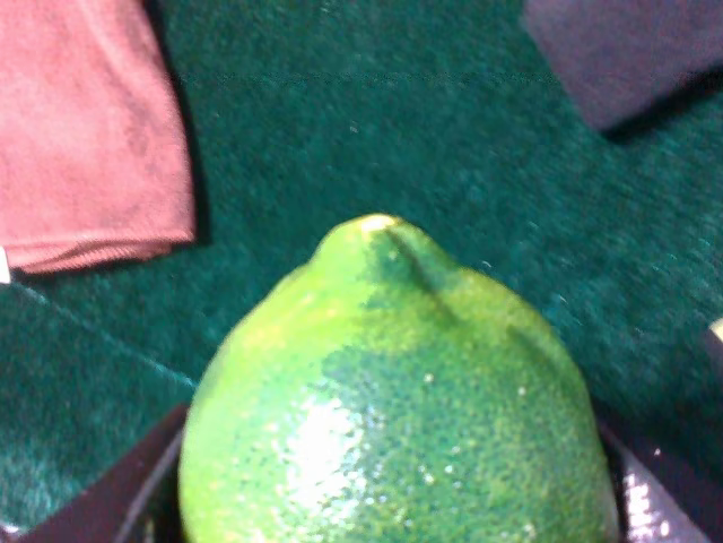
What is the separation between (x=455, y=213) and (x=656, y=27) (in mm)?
97

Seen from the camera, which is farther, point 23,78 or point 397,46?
point 23,78

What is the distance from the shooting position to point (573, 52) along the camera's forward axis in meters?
0.24

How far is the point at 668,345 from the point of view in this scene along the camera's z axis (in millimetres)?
269

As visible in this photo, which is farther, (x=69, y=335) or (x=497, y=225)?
(x=69, y=335)

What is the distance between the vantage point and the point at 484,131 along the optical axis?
0.27 meters

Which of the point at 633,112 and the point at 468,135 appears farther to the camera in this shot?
the point at 468,135

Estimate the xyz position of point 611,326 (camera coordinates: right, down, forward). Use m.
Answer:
(0.101, 0.020, 0.273)

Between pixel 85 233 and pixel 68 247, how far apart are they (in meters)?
0.01

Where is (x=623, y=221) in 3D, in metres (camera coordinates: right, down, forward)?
(0.102, -0.021, 0.266)

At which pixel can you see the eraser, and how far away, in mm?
(616, 51), 233 mm

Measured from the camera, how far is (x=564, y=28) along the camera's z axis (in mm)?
235

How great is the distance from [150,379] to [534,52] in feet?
0.74

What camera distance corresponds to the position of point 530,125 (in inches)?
10.56

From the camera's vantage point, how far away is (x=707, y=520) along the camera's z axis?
101 millimetres

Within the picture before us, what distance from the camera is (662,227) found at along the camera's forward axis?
0.862 ft

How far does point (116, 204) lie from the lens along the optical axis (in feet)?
1.02

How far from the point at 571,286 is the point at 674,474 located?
17.7cm
